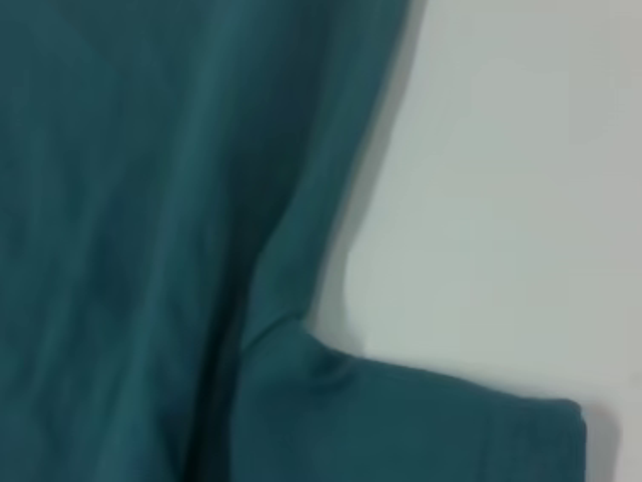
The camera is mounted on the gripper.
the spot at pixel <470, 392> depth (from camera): 23.8 cm
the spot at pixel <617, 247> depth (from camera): 25.6 cm
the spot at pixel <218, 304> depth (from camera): 25.4 cm
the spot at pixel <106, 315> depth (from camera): 27.1 cm
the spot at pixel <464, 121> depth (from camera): 28.4 cm
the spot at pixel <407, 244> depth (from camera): 26.7 cm
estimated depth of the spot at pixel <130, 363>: 25.6 cm
